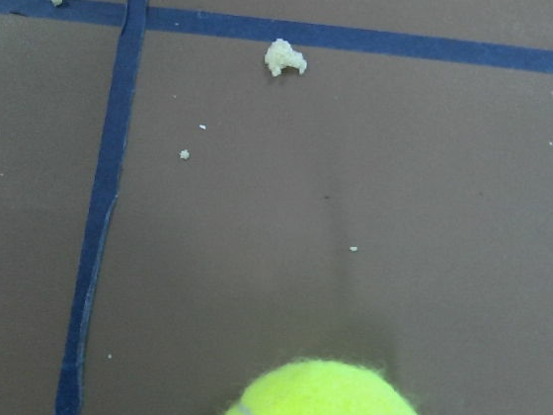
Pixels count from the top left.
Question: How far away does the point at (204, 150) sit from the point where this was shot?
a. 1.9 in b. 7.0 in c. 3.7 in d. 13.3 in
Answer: b. 7.0 in

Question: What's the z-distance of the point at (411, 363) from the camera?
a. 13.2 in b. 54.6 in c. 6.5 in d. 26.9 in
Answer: c. 6.5 in

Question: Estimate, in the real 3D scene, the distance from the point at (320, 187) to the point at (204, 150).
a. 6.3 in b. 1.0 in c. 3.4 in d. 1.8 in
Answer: d. 1.8 in

